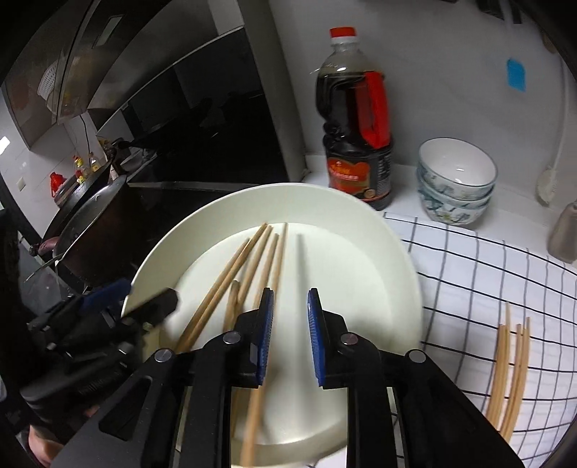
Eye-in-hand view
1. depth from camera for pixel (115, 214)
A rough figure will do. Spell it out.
twenty-four centimetres
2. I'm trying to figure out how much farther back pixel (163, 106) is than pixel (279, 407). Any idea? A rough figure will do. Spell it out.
nineteen centimetres
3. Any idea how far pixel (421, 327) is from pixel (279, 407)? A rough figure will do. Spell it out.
thirteen centimetres
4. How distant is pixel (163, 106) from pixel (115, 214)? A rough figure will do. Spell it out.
twenty-eight centimetres
